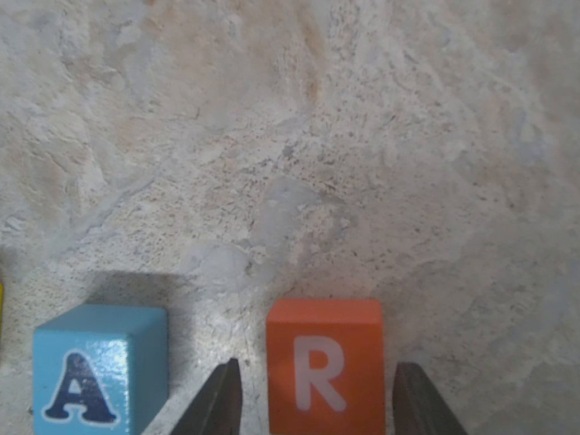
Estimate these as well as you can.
the blue block z distance from camera: 0.10 m.
the blue block L-R distance from jaws: Left 0.06 m.
